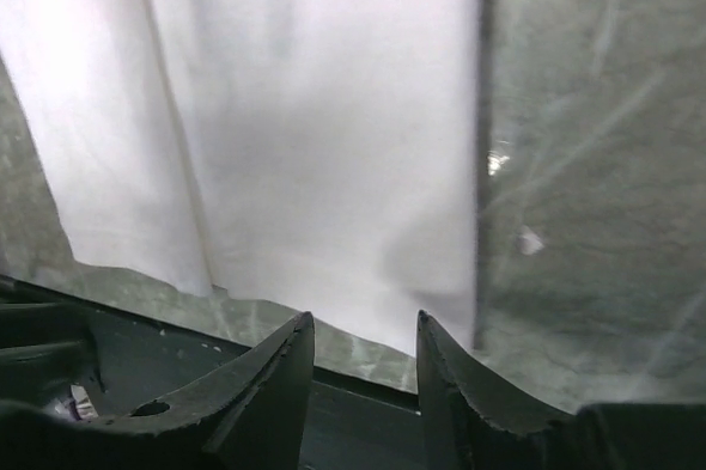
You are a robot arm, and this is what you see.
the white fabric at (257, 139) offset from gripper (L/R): left 4 cm
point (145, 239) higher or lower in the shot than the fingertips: higher
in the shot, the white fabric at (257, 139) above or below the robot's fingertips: above
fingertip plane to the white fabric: 8 cm
